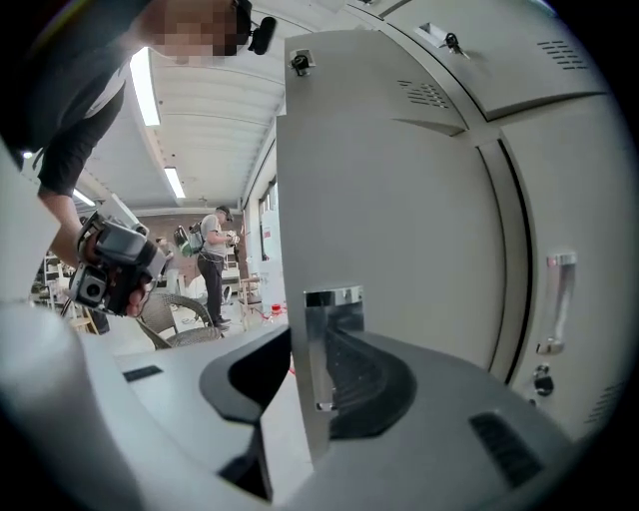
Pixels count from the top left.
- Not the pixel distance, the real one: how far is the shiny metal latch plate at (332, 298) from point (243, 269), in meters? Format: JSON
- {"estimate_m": 4.239}
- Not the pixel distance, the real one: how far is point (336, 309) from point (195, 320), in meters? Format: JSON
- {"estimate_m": 3.182}
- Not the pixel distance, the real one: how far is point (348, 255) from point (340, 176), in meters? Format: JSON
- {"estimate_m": 0.060}
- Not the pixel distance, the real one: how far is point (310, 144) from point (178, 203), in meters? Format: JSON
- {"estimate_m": 5.138}
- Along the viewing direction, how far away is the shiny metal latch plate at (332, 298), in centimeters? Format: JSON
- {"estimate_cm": 10.3}
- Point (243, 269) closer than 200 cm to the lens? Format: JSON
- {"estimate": false}
